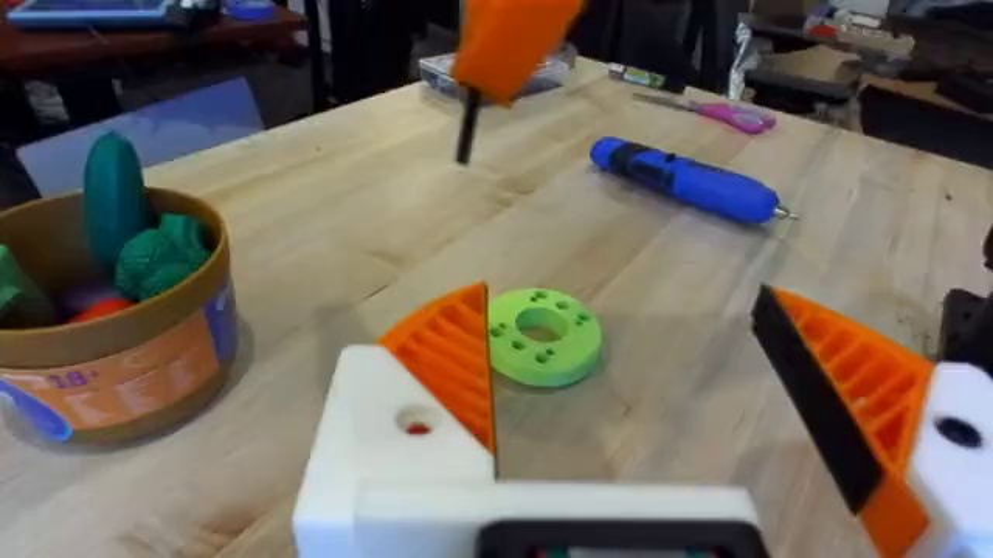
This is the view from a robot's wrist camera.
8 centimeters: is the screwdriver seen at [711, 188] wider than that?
no
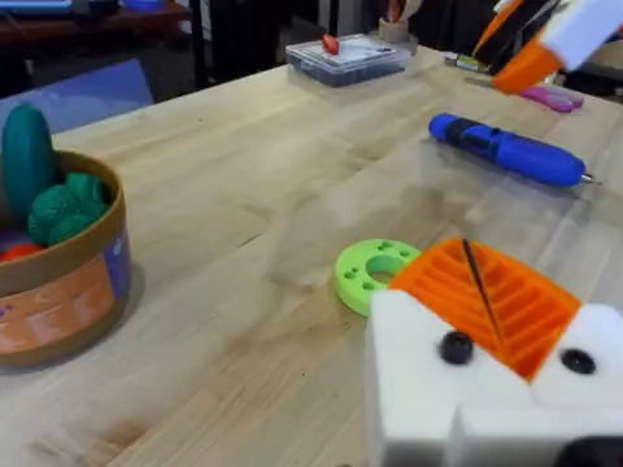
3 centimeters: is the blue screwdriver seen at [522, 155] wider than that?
yes
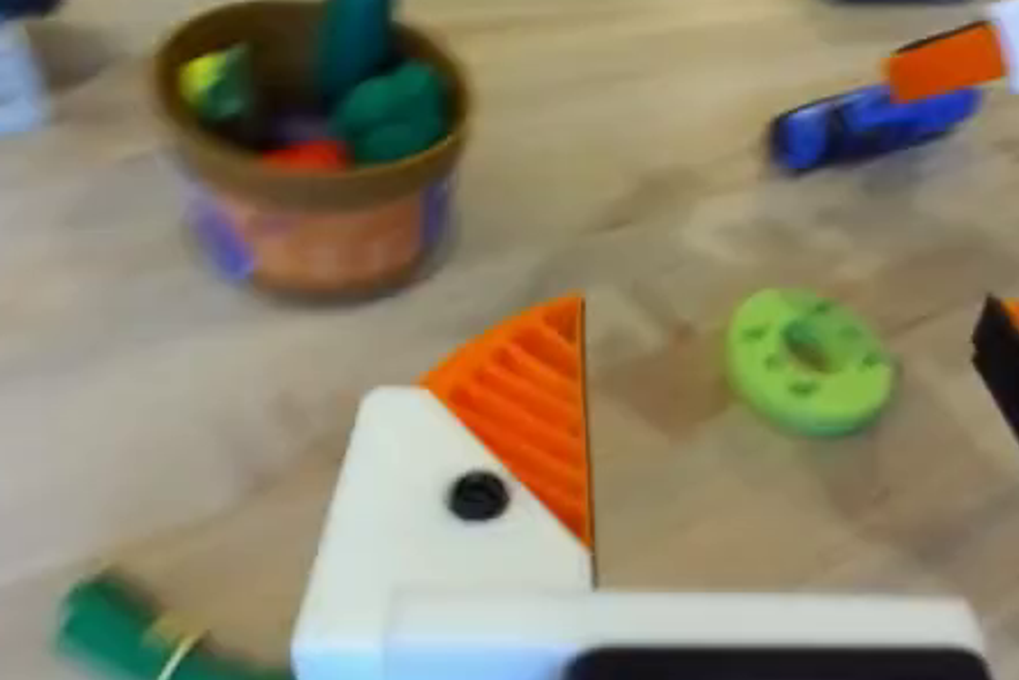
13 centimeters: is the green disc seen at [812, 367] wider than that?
no
